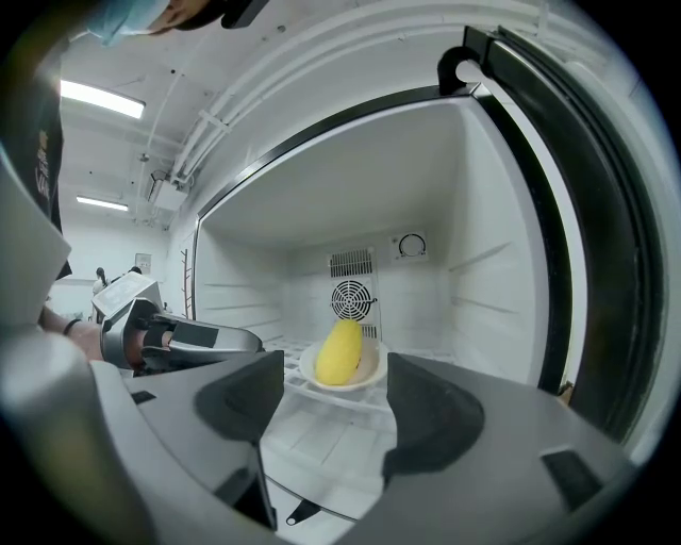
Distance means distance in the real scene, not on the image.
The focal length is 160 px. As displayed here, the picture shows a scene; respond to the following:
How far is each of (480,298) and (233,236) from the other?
0.363 meters

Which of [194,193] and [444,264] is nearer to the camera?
[444,264]

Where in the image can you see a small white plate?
(369, 376)

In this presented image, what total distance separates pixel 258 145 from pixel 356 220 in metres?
1.817

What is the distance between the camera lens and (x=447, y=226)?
18.9 cm

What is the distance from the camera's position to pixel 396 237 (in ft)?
0.906

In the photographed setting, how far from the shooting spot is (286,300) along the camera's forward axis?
0.379 metres

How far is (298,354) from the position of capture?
262 mm

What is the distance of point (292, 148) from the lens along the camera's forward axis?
12.3 centimetres

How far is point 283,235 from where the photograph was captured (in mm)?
301

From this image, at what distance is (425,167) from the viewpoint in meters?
0.130

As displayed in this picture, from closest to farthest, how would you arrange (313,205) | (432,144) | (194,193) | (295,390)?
(432,144) < (295,390) < (313,205) < (194,193)

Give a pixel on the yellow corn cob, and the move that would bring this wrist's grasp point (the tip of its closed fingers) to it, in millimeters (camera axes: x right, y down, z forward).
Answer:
(341, 352), offset (13, 30, 50)

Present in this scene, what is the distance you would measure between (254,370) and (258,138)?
2.098 m

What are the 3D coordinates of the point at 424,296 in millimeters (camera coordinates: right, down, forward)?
(151, 40, 251)

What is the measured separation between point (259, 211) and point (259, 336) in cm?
24.7

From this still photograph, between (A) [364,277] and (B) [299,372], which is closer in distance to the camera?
(B) [299,372]

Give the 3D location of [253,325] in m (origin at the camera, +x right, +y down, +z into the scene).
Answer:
(-0.165, 0.107, 0.299)

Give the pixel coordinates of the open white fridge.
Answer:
[490,288]

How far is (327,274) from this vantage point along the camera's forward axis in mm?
338
